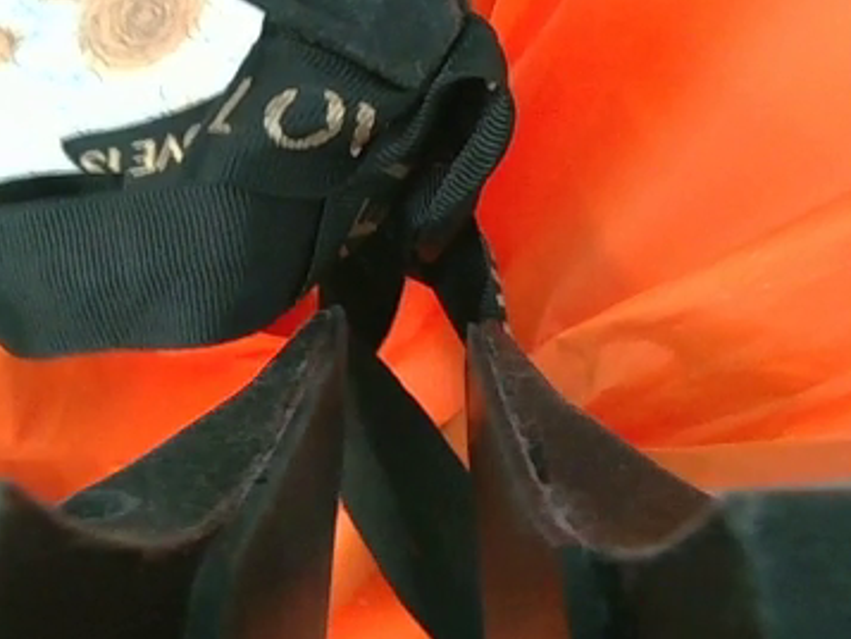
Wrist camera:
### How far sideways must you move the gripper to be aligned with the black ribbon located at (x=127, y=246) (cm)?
left: 4.1 centimetres

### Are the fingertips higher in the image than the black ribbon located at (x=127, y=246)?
no

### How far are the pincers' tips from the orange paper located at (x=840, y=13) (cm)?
12.2 centimetres

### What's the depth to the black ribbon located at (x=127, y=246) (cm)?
13.9 centimetres

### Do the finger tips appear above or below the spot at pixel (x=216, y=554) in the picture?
above

